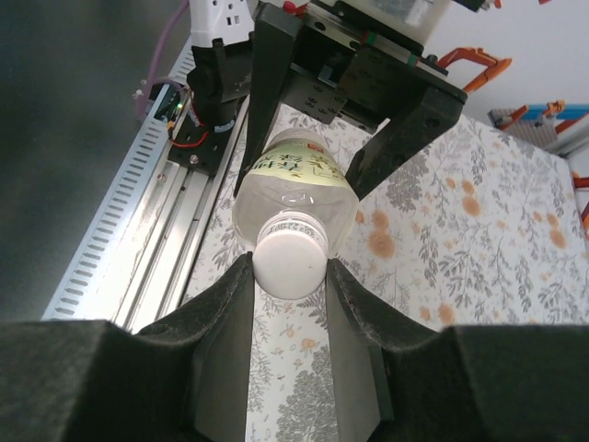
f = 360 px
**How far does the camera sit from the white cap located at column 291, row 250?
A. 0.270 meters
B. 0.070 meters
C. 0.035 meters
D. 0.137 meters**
D

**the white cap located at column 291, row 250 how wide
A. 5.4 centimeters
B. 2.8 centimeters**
B

